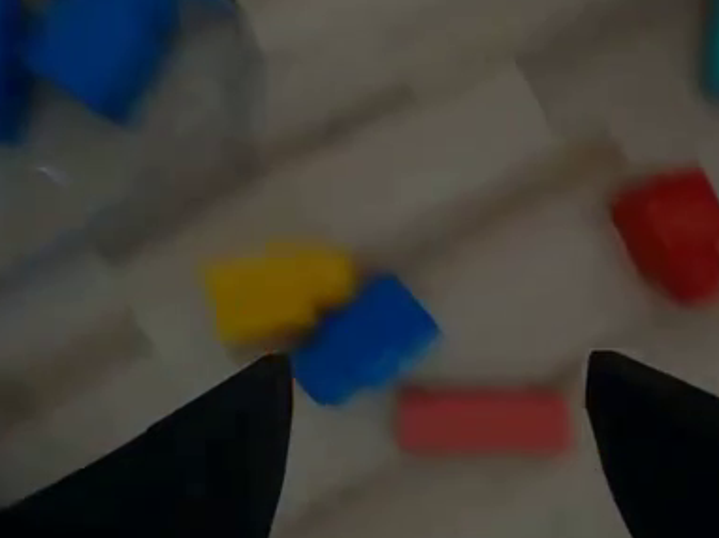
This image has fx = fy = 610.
Of the blue block at <367, 343> and the red block at <454, 422>, the fingertips are closer to the blue block.
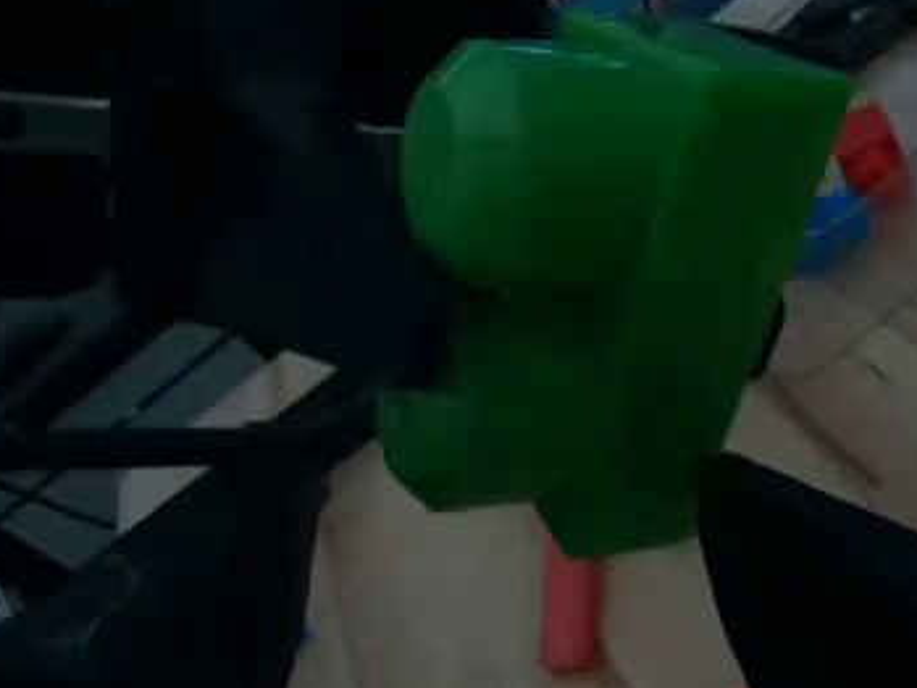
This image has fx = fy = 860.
Of the green block at <616, 148> and the red block at <865, 145>, the fingertips are closer to the green block.
